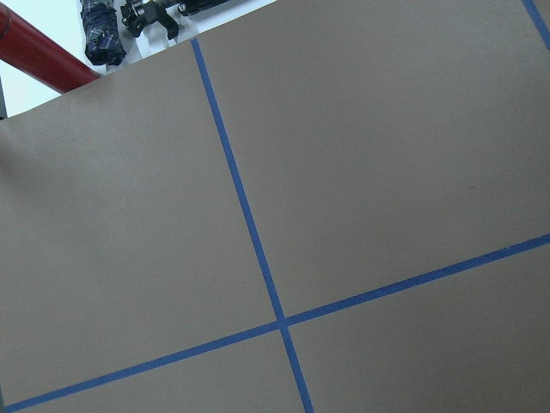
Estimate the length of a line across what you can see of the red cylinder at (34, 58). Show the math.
True size ~ 6.0 cm
Edge pixels: (24, 72), (50, 39)
Size in pixels = sqrt((50 - 24)**2 + (72 - 39)**2) = 42 px
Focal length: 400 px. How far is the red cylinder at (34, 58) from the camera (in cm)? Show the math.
Distance from the camera = focal length * true size / size in pixels = 400 * 6.0 / 42 = 57.1 cm
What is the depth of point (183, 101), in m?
0.543
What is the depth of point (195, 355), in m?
0.495
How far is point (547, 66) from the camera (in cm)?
45.8
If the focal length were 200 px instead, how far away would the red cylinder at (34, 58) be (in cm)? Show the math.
Distance from the camera = focal length * true size / size in pixels = 200 * 6.0 / 42 = 28.6 cm
